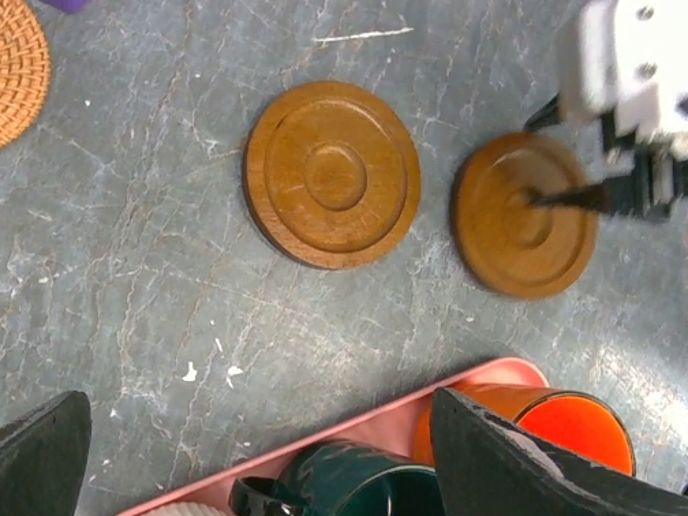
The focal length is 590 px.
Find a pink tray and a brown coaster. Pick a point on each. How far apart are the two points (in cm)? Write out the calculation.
Pink tray: pixel (381, 429), depth ≈ 35.8 cm
Brown coaster: pixel (333, 163), depth ≈ 34.8 cm
Offset in the image plane ≈ 16.1 cm
Depth offset = 35.8 − 34.8 = 1.0 cm
Straight-line distance = √(offset in the image plane² + depth offset²) = √(16.1² + 1.0²) = 16.1 cm
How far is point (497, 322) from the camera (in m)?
0.39
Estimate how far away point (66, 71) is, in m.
0.31
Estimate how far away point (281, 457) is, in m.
0.34
